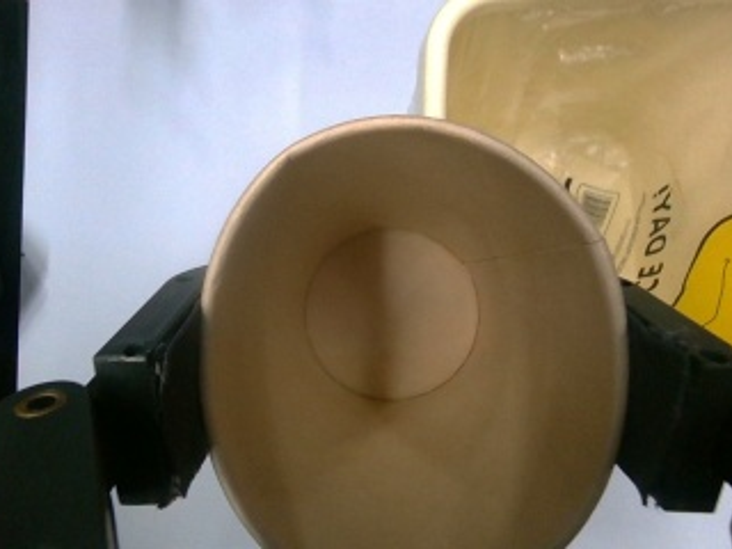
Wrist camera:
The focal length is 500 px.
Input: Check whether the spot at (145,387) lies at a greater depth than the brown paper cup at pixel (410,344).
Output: Nope.
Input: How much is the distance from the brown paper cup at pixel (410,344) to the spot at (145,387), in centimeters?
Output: Roughly 9.8 cm.
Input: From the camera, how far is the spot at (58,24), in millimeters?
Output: Roughly 322 mm.
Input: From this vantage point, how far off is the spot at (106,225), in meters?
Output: Roughly 0.317 m.
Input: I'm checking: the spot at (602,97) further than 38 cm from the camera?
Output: Nope.
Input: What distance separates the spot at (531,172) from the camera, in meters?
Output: Roughly 0.066 m.
